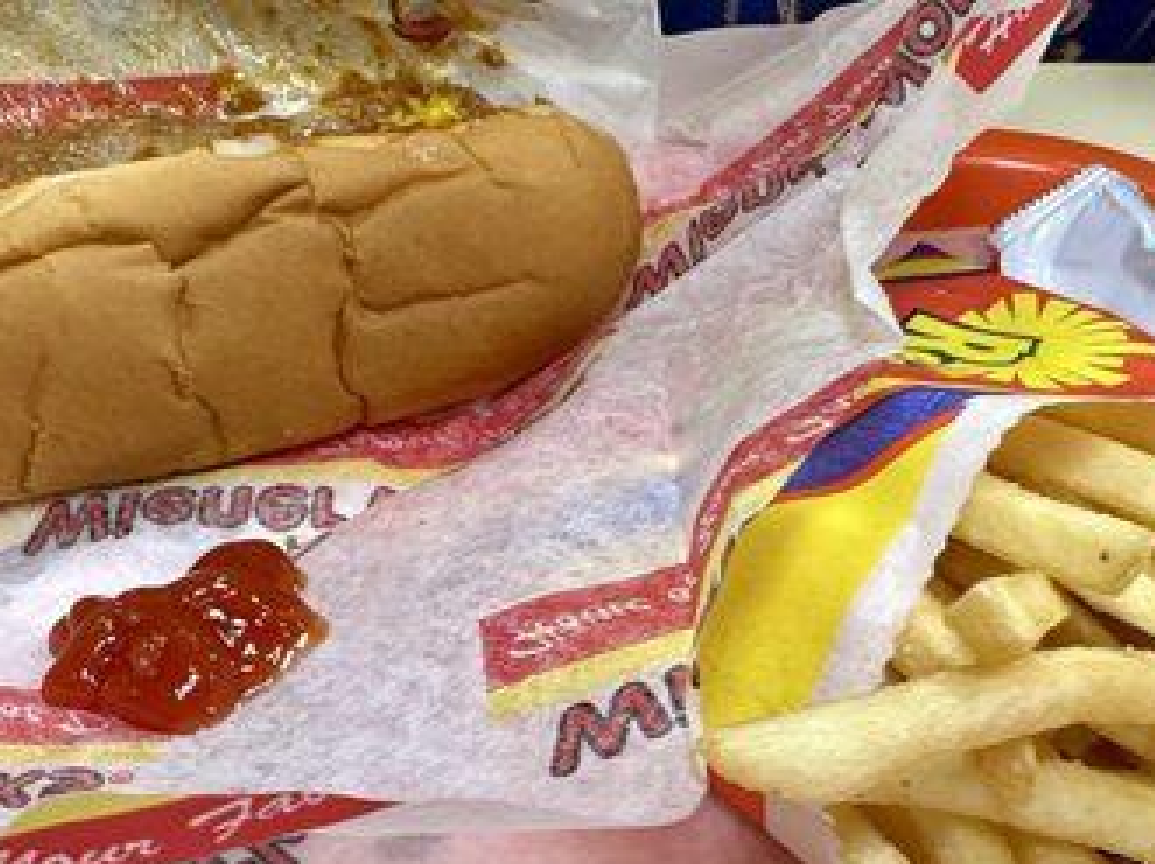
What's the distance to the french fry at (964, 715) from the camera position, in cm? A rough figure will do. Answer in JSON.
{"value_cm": 28}

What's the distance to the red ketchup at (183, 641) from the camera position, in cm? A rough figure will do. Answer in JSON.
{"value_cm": 32}

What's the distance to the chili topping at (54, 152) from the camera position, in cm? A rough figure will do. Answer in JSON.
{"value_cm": 37}

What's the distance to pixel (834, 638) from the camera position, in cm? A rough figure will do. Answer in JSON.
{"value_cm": 31}

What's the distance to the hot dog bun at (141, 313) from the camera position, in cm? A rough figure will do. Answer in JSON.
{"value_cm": 35}

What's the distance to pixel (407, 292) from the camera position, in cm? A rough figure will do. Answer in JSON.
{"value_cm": 37}

